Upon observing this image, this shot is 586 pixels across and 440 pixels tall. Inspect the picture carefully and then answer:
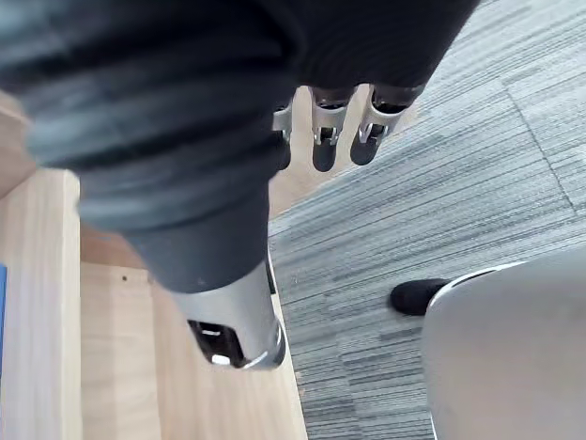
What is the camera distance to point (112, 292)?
65.5 cm

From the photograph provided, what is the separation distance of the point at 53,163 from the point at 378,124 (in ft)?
0.453

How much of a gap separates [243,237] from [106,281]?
74.0 centimetres

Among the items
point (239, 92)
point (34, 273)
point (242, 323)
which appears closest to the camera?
point (239, 92)

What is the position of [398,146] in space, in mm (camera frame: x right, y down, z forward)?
(243, -171, 673)

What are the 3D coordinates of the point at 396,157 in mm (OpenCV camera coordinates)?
(237, -143, 667)

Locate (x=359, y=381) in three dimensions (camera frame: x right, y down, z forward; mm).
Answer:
(135, 332, 572)

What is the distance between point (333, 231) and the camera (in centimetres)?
68.6

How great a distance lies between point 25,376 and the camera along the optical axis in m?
0.273

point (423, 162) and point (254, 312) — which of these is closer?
point (254, 312)

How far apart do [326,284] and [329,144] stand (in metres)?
0.516

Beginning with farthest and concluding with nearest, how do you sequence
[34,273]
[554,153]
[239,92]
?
[554,153]
[34,273]
[239,92]

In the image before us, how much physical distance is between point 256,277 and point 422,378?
0.586 metres

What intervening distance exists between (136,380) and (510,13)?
1180 mm

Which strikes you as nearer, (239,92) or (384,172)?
(239,92)

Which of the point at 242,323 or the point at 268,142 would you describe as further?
the point at 242,323

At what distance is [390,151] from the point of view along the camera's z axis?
2.224ft

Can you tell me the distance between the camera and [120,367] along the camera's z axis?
0.607 metres

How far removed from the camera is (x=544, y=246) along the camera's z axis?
0.506 m

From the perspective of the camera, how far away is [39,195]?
1.140ft

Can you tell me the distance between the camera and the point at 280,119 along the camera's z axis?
14.0 centimetres

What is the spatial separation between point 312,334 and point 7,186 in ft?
1.988

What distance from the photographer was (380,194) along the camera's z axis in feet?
2.165
